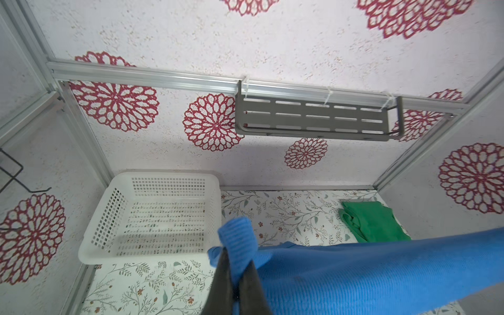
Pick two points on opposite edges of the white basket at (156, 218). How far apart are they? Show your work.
True size ≈ 27.2 cm
Opposite edges: (147, 172), (150, 261)
Size in pixels = √((150 - 147)² + (261 - 172)²) = 89 px
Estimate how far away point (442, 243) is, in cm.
13.6
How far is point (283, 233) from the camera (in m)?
0.642
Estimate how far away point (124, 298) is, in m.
0.465
